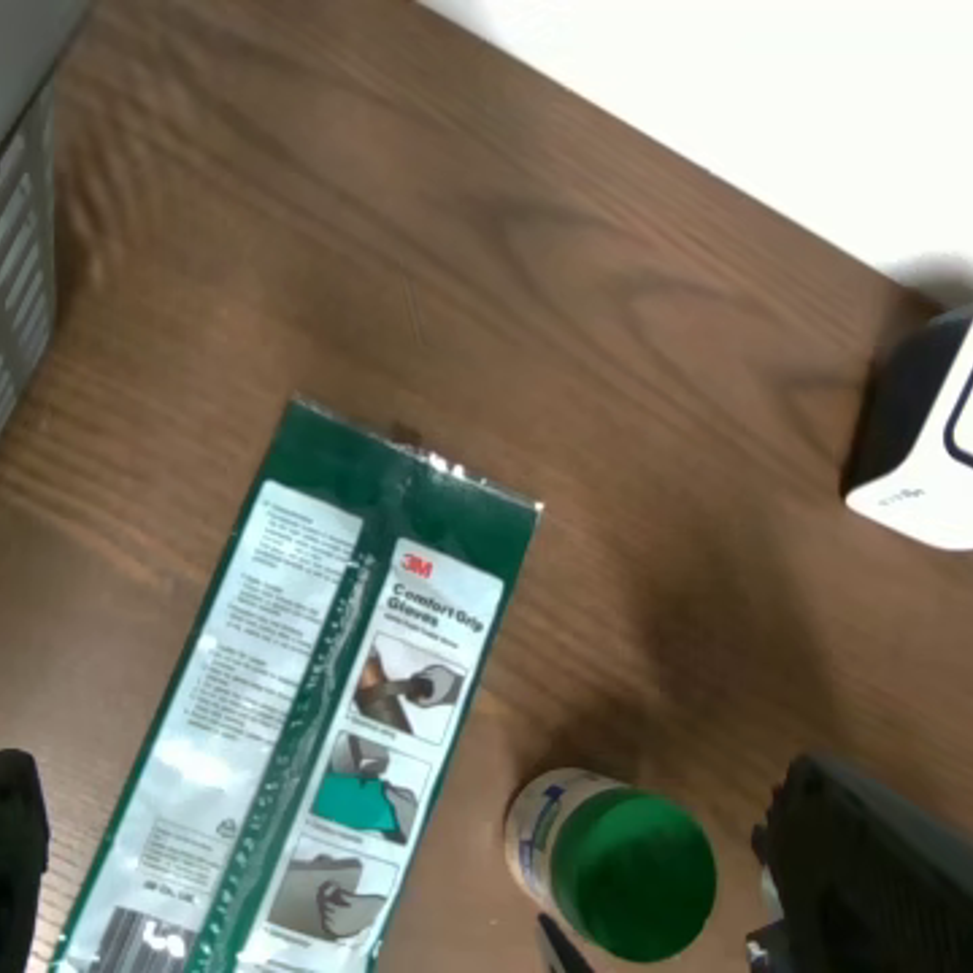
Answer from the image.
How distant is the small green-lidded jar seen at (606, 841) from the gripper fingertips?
Approximately 29.7 centimetres.

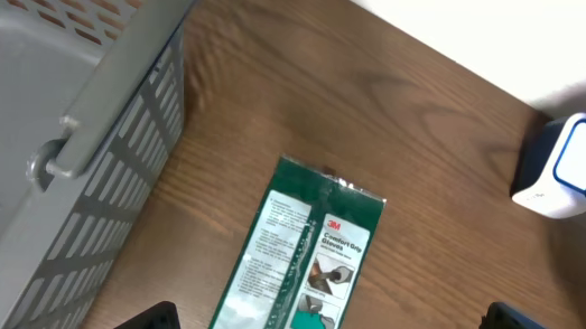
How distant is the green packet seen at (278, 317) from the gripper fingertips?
Approximately 32.3 centimetres.

